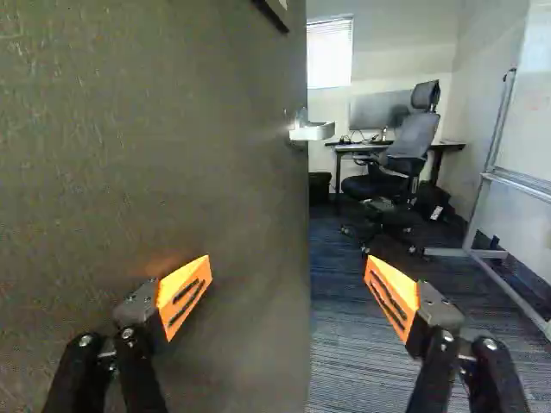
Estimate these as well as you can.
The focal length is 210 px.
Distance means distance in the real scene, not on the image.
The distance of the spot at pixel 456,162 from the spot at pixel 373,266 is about 8.9 ft.
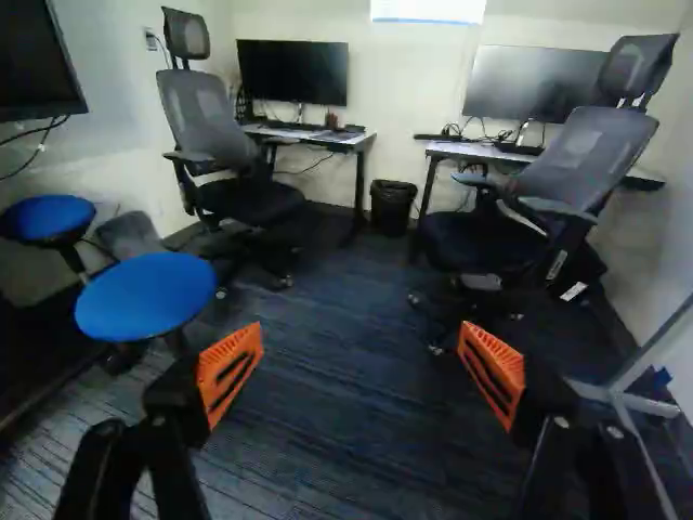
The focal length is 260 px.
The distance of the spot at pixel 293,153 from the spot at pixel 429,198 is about 4.3 ft.
